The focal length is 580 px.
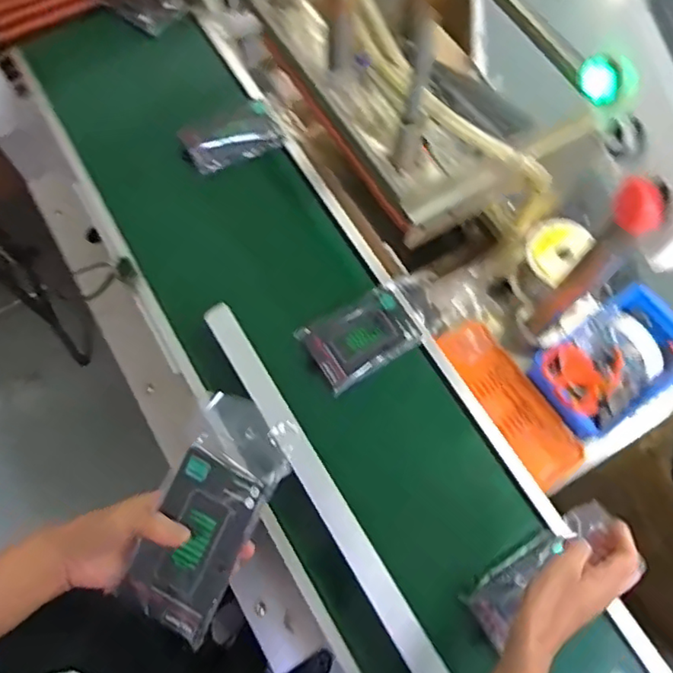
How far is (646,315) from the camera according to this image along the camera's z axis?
30.88 inches

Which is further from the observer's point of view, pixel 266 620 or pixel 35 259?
pixel 35 259

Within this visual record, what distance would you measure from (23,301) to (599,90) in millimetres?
1407

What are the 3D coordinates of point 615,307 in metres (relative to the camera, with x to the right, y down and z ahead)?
(0.370, -0.038, 0.772)

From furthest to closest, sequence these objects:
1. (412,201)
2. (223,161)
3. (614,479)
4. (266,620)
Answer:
(614,479) > (223,161) > (266,620) > (412,201)

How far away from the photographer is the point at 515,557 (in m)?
0.641

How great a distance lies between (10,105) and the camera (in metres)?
0.968

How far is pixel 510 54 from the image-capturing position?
1774mm

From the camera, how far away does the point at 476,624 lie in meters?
0.620

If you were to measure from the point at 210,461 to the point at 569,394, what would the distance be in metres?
0.462

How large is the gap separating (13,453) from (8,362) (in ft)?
0.791

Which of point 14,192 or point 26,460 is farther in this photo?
point 26,460

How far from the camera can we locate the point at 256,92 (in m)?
0.844

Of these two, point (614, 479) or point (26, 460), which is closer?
point (614, 479)

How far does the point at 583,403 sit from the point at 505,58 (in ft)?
4.706

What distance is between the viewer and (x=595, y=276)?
645 millimetres

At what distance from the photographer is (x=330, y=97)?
642mm

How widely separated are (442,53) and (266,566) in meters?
1.231

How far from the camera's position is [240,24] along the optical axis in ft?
3.395

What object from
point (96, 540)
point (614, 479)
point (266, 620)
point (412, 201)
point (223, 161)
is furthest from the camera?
point (614, 479)

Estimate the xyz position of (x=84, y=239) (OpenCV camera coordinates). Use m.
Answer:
(-0.379, -0.146, 0.873)

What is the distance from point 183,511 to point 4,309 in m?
1.206

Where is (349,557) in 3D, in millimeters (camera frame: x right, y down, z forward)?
(13, 228, 600)
